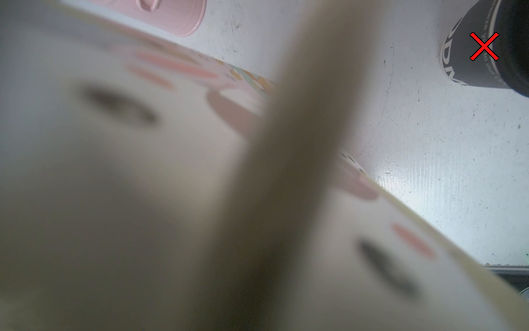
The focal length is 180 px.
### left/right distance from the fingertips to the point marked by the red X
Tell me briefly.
13.6 cm to the right or so.

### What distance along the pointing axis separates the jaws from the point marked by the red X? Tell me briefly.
The point marked by the red X is 8.2 cm ahead.

